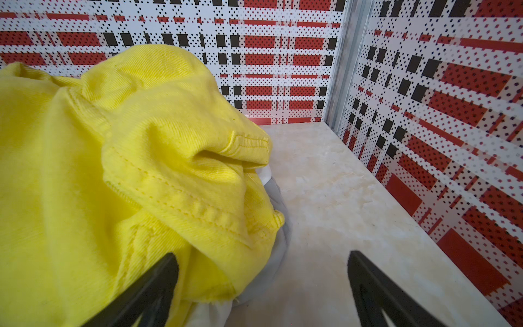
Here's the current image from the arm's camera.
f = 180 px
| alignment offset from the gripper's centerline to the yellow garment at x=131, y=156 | left: 0.062 m and up: 0.050 m |
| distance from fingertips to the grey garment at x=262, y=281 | 0.112 m |
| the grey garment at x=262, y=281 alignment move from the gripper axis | left: 0.001 m and down: 0.099 m |
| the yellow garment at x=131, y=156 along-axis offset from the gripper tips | 0.018 m |
